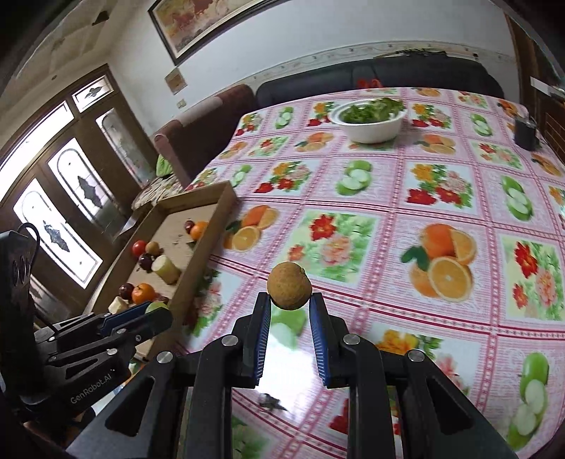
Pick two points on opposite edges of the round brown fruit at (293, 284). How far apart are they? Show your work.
Physical size ≈ 2.4 cm
Endpoints: (268, 295), (308, 278)
Size in the image = √((308 - 268)² + (295 - 278)²) = 43 px
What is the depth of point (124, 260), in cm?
32.6
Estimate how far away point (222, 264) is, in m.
0.273
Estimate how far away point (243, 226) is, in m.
0.310
